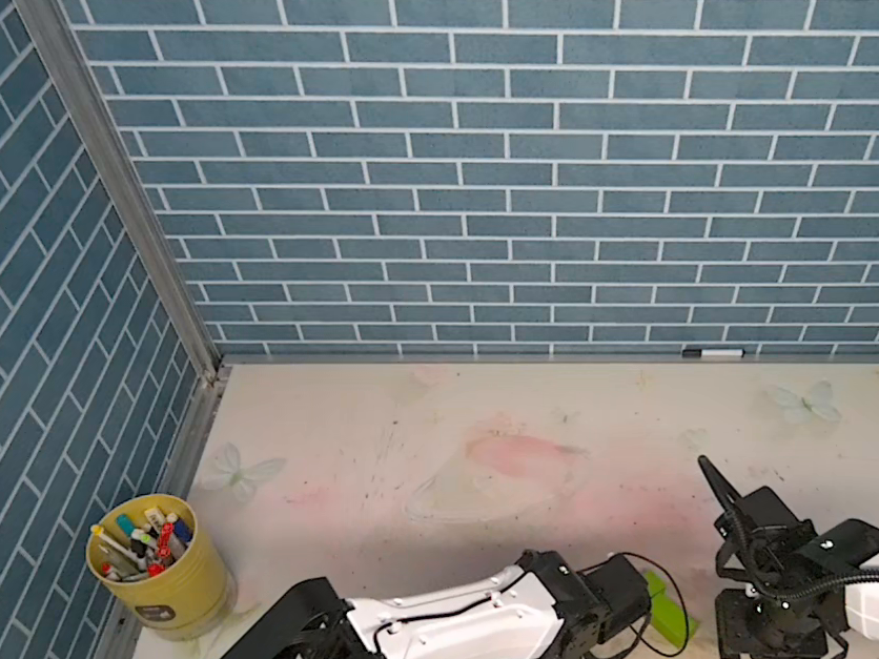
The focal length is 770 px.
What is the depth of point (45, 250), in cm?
87.3
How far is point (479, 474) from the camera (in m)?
1.098
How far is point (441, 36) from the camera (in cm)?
88.7
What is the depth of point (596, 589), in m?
0.714
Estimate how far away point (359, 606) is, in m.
0.510
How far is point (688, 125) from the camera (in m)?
0.967
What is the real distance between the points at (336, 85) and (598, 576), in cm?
66.1
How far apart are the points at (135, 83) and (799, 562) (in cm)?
92.5
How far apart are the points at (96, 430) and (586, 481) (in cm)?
63.8
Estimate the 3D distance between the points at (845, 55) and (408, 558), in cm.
82.3
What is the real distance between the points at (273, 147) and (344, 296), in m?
0.253
